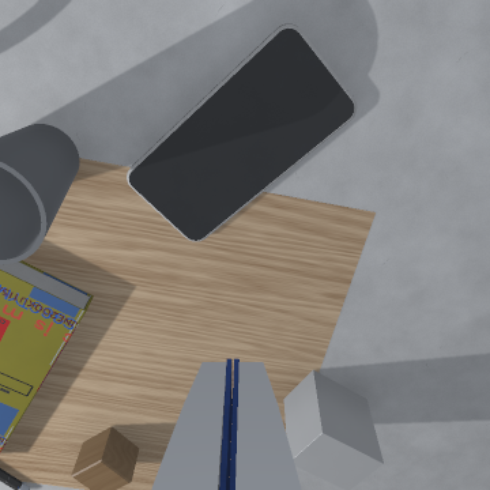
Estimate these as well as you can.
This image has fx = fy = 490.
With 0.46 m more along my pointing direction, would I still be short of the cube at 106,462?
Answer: no
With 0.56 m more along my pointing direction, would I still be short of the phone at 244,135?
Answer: no
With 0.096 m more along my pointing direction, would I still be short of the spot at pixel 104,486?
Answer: yes
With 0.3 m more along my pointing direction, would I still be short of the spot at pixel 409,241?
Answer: no
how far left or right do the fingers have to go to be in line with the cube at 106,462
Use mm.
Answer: 126 mm to the left
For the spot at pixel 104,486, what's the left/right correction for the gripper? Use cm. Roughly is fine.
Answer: 13 cm to the left
